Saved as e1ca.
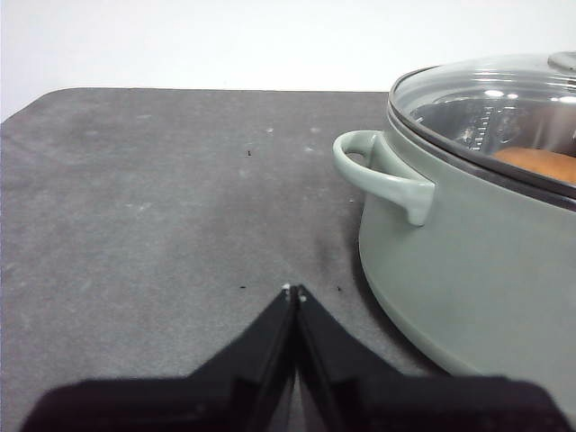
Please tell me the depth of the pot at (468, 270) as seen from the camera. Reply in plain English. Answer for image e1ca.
It's 19.7 centimetres away.
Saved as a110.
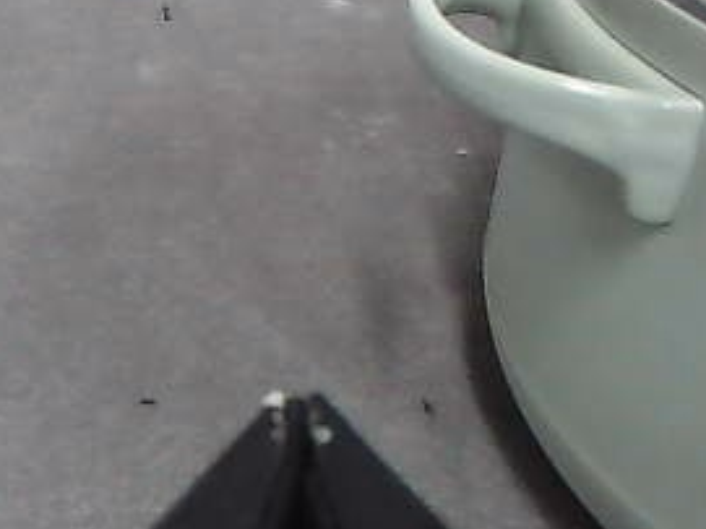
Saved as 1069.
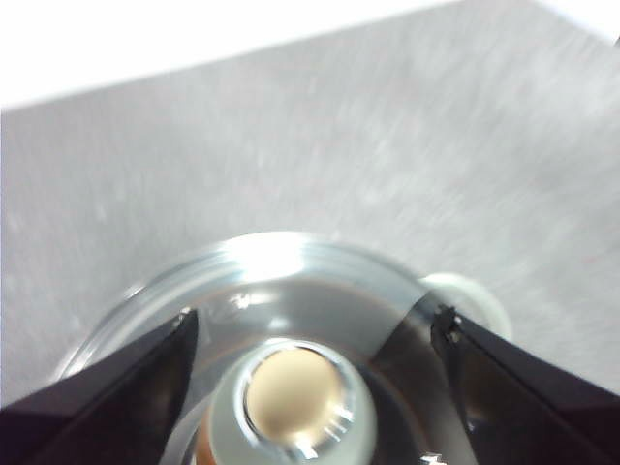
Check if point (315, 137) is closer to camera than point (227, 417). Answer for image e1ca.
No
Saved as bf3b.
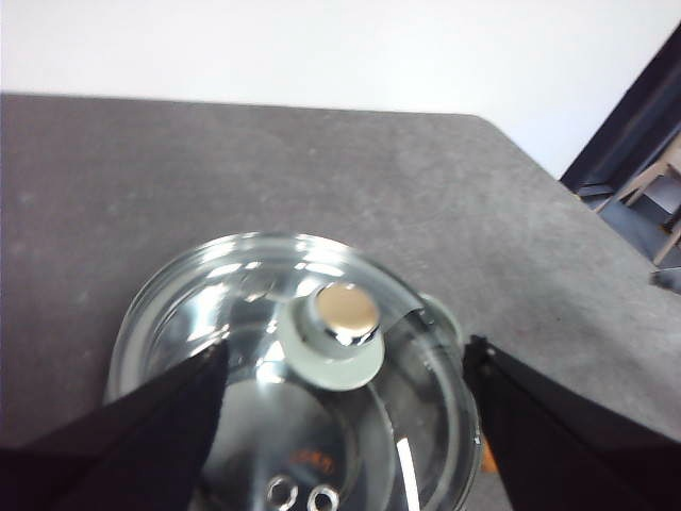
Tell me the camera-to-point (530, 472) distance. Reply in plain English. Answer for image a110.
Looks like 29.5 centimetres.
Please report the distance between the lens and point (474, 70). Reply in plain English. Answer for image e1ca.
Its depth is about 32.0 centimetres.
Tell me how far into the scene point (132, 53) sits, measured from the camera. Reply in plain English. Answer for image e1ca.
The depth is 68.4 centimetres.
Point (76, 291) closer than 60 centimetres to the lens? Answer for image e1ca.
Yes
